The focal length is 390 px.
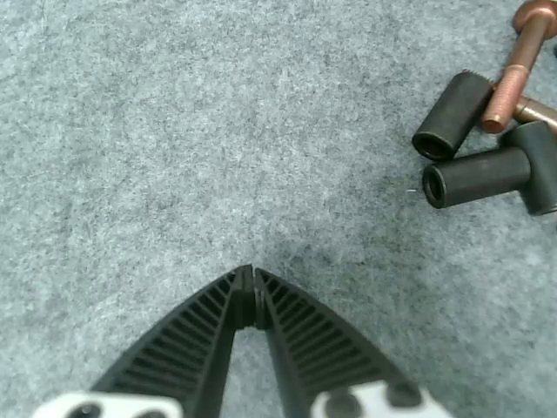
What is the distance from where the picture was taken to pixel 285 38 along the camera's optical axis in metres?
0.187

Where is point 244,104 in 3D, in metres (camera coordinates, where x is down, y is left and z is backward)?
(-0.048, 0.015, -0.178)

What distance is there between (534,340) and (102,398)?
0.484 feet

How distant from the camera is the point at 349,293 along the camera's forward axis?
0.502 ft

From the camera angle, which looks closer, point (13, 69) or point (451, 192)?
point (451, 192)

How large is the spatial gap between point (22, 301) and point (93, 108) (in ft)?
0.289

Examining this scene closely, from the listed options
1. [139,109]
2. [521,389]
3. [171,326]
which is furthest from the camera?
[139,109]

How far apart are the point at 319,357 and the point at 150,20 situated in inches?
7.07

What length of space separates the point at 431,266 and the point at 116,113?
0.495ft

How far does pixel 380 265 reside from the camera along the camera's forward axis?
155 mm

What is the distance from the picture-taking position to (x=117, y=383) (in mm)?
78

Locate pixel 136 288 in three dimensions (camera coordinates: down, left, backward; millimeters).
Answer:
(32, 56, -157)

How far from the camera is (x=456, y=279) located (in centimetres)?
15.3

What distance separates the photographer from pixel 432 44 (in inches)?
7.19

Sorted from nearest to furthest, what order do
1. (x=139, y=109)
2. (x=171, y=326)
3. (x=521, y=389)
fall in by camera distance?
(x=171, y=326) < (x=521, y=389) < (x=139, y=109)

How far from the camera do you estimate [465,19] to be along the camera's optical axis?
186 millimetres

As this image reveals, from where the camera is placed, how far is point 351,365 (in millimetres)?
83

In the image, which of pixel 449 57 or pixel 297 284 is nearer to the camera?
pixel 297 284

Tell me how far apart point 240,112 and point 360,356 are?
0.124 m

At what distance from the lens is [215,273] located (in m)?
0.158

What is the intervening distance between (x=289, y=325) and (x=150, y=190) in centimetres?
9.8

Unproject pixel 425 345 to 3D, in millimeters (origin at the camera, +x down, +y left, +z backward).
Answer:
(51, -55, -146)

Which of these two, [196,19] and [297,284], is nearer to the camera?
[297,284]
